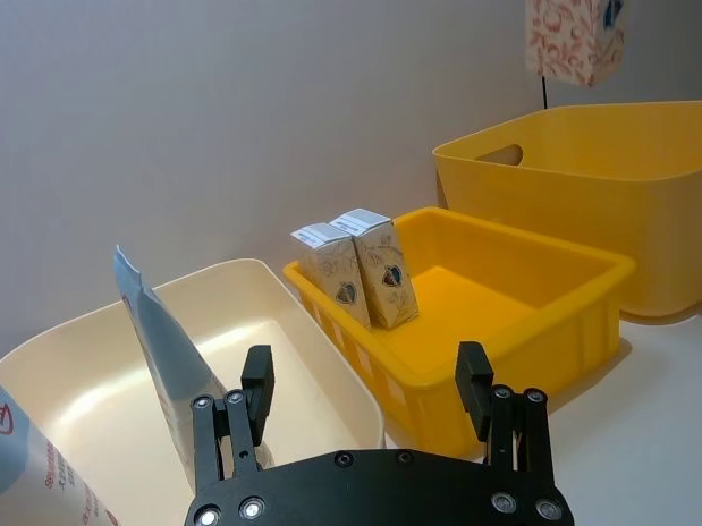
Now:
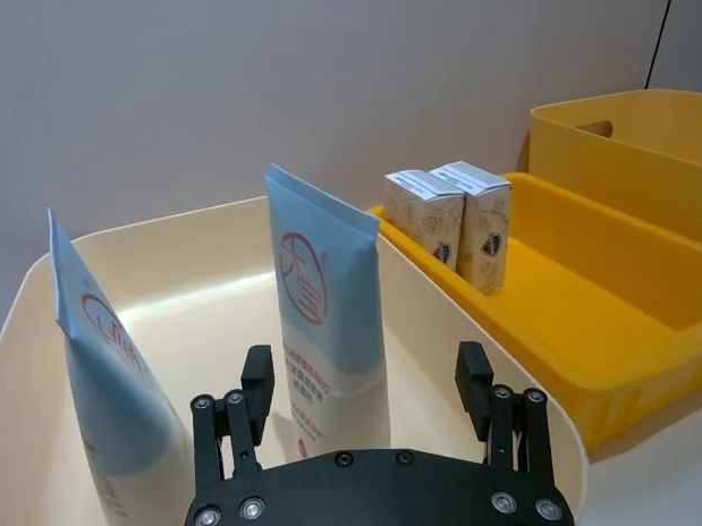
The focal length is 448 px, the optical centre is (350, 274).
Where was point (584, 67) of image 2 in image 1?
[475, 104]
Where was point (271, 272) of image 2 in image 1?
[219, 337]
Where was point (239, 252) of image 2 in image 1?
[186, 323]
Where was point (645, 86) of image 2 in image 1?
[545, 107]
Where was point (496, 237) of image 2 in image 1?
[394, 269]
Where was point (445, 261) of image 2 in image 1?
[352, 299]
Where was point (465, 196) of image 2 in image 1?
[352, 238]
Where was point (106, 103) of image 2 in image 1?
[45, 218]
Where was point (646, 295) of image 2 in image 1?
[542, 296]
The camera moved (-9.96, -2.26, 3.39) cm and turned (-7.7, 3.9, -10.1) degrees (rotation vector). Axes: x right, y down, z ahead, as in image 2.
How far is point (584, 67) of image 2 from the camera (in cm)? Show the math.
Same point in image 1: (475, 104)
Lens distortion: small
Without the rotation = (475, 104) rotated by (7.7, -3.9, 10.1) degrees = (483, 59)
Shift in x = 483 - 584 = -101 px
Pixels from centre = 483 - 350 = 133 px
Depth = (focal length * move right - pixels from centre * move ahead) / shift = (448 * (-9.96) - 133 * 3.39) / (-101) = (-4462.08 - 450.87) / (-101) = -4912.95 / (-101) = 48.6 cm
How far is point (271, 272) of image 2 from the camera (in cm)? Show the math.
Same point in image 1: (219, 337)
Lens distortion: small
Without the rotation = (219, 337) rotated by (7.7, -3.9, 10.1) degrees = (182, 250)
Shift in x = 182 - 271 = -89 px
Pixels from centre = 182 - 350 = -168 px
Depth = (focal length * move right - pixels from centre * move ahead) / shift = (448 * (-9.96) - (-168) * 3.39) / (-89) = (-4462.08 - (-569.52)) / (-89) = -3892.56 / (-89) = 43.7 cm
